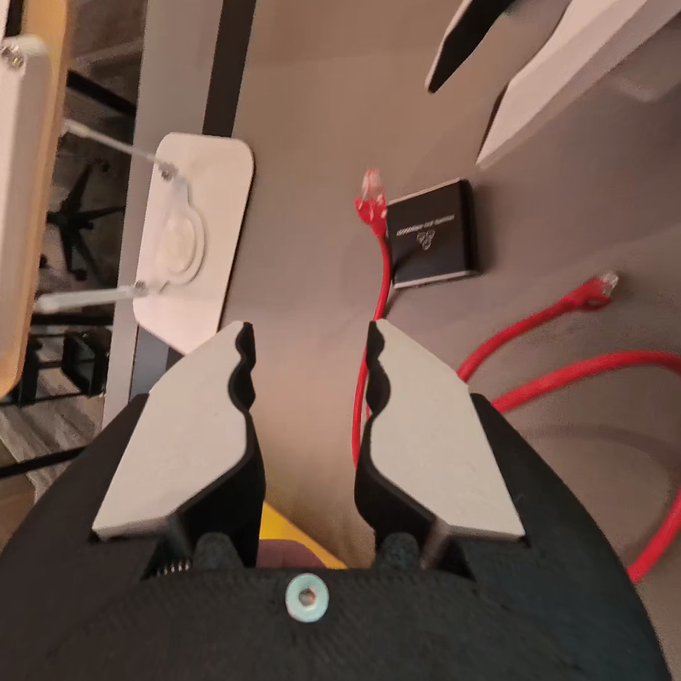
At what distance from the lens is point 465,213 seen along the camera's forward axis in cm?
22.4

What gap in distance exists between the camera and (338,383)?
0.963 ft

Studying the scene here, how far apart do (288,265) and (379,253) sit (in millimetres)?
88

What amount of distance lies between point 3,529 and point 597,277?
3702mm

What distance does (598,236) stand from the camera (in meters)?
0.209

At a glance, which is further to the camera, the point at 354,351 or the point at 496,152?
the point at 354,351

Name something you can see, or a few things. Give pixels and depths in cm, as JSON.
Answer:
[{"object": "switch", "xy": [430, 235], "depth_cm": 23.2}, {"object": "wooden board", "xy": [41, 207], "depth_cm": 23.4}]

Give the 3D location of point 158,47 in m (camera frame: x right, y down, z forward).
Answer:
(-0.213, -0.336, 0.401)

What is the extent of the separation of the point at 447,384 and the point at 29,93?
0.934 feet

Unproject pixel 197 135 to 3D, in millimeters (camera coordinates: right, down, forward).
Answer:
(-153, -214, 367)

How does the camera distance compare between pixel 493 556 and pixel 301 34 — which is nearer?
pixel 493 556

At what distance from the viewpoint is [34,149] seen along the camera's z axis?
21.3cm

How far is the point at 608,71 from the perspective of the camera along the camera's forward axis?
0.445 feet

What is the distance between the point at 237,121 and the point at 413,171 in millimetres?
196

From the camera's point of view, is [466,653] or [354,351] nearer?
[466,653]

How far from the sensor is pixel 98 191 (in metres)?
1.842

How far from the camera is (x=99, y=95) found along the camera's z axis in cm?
149.7

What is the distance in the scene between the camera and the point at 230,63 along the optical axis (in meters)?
0.345
